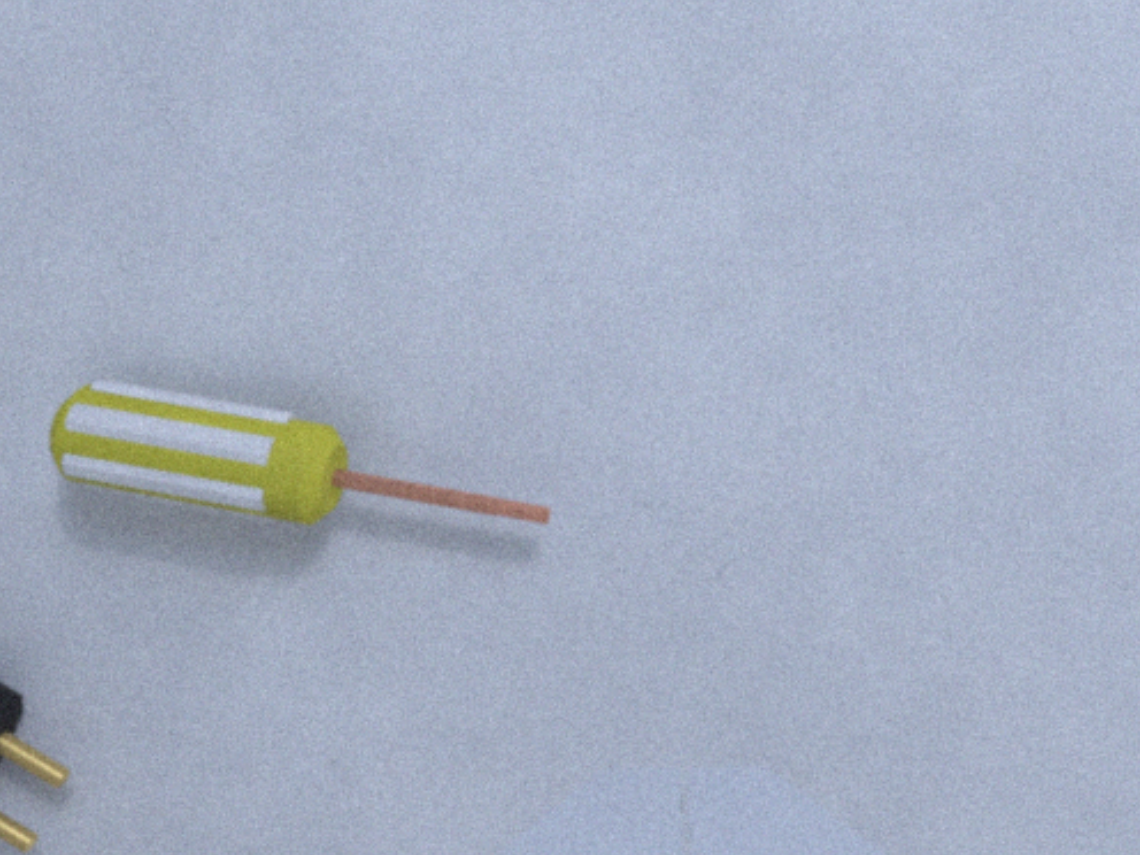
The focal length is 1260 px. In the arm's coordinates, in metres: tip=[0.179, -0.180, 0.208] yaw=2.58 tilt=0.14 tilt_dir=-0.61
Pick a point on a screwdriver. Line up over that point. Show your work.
Screwdriver: at (226, 458)
Where the gripper would land: (766, 426)
Error right in the image ≈ -0.099 m
Error up in the image ≈ -0.002 m
Image right, in the arm's axes = (cos(yaw), sin(yaw)) = (cos(2.58), sin(2.58)) = (-0.846, 0.533)
Image up, in the arm's axes = (-sin(yaw), cos(yaw)) = (-0.533, -0.846)
Move = error right × image right + error up × image up = -0.099 × (-0.846, 0.533) + (-0.002) × (-0.533, -0.846) = (0.085, -0.051) m
Goal = tip + move = (0.179, -0.180) + (0.085, -0.051) = (0.264, -0.231) m
Distance to move = √(0.085² + (-0.051)²) = 0.099 m
Lined up to begin with (within 0.02 m)? 0.099 ≥ 0.02, so no
